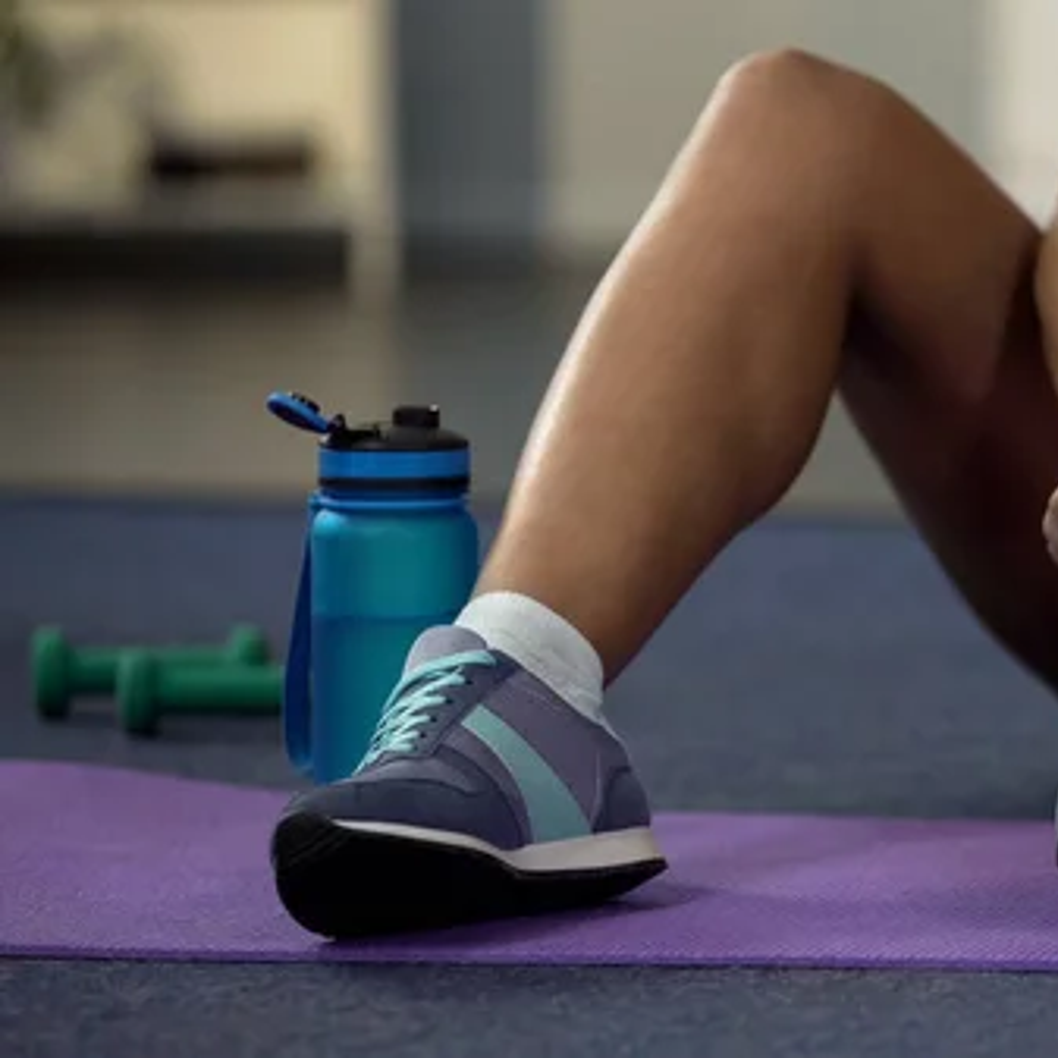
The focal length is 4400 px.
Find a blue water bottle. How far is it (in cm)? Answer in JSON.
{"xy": [372, 572], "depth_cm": 263.9}
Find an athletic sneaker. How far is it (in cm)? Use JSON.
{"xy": [466, 805], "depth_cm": 223.8}
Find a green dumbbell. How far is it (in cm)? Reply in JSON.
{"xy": [105, 663], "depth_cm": 311.6}
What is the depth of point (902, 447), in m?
2.628
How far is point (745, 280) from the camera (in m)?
2.423
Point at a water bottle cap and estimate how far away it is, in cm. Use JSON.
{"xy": [384, 450], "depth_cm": 263.0}
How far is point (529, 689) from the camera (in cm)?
230.9
